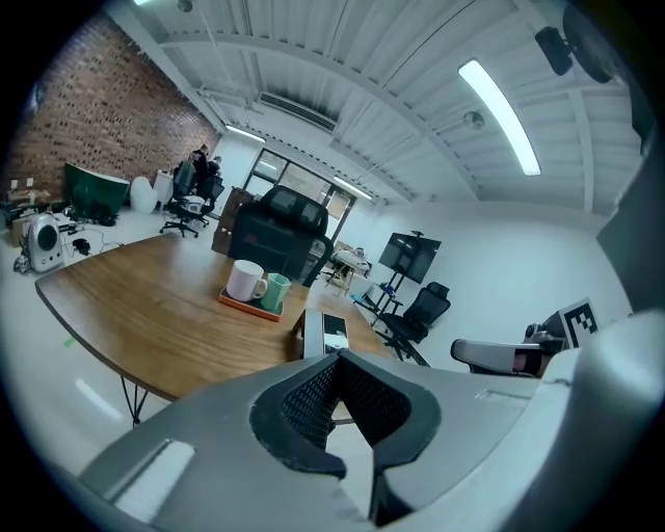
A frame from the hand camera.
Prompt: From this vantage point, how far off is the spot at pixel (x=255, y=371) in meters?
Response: About 0.23 m from the camera.

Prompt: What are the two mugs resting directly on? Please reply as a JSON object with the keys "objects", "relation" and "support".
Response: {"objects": "two mugs", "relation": "on", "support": "orange tray"}

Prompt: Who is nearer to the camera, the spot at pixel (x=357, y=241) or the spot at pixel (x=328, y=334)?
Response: The spot at pixel (x=328, y=334) is nearer.

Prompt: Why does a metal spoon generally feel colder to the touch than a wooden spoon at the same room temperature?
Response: Metal conducts heat away from the skin faster than wood does.

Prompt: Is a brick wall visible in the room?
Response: Yes, it is.

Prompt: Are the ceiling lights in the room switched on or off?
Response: The ceiling lights are switched on.

